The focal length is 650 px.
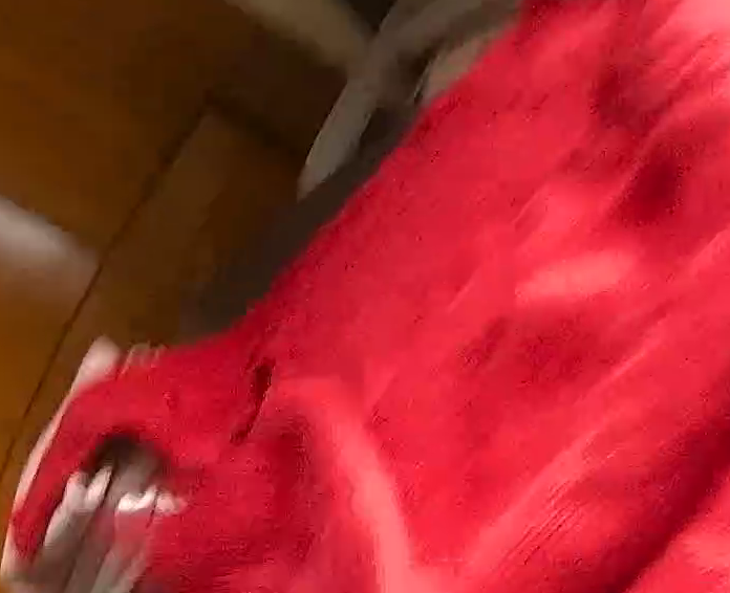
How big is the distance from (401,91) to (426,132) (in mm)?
613

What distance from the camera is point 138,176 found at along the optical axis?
1.31 meters

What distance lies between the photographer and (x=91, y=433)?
0.53 m

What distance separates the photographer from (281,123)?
4.909 feet

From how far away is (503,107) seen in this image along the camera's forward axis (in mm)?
358

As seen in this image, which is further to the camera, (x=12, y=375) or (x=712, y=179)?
(x=12, y=375)

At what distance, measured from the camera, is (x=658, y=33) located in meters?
0.22

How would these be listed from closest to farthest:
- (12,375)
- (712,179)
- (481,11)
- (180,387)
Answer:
(712,179) < (180,387) < (481,11) < (12,375)

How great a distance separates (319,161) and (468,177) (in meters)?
0.62

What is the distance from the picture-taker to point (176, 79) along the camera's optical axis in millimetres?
1406

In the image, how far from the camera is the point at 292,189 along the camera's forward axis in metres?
1.45

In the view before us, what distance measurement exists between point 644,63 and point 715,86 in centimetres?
4.8

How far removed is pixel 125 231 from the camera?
1266mm

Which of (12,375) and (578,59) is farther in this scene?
(12,375)

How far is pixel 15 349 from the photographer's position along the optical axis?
110.1 cm

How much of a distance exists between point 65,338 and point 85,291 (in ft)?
0.34

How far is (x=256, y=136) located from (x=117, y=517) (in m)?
1.09

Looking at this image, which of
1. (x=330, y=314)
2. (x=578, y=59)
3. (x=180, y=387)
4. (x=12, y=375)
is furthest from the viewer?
(x=12, y=375)

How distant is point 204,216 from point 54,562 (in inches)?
36.82

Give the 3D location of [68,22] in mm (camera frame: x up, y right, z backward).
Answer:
(674, -676, -1302)

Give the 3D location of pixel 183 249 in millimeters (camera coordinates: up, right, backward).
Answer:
(106, -378, -1313)

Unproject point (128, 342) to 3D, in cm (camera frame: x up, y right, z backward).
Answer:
(-7.9, -46.9, -121.9)

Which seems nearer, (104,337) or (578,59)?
(578,59)
